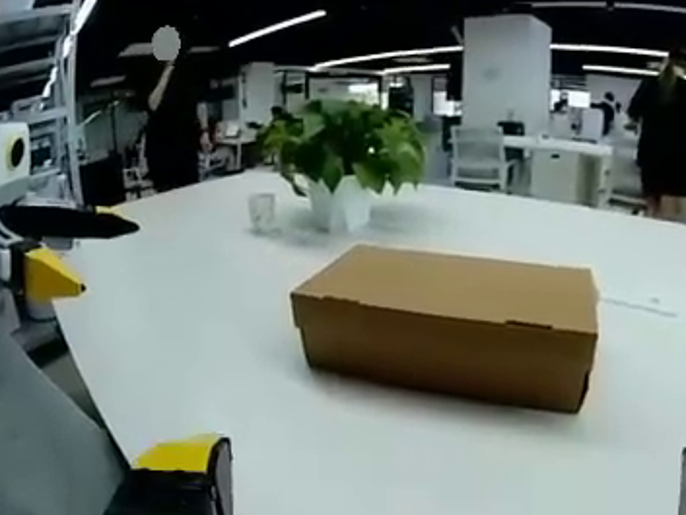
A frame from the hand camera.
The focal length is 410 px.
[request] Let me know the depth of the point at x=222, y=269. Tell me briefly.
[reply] Depth: 0.77 meters.
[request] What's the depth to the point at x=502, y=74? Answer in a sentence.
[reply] The depth is 4.95 meters.
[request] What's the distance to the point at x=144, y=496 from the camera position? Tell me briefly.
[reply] Somewhere near 0.08 meters.
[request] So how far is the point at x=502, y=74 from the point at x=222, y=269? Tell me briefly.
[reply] About 5.43 meters, straight-line.
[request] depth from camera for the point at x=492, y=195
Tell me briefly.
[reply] Maybe 1.22 meters.
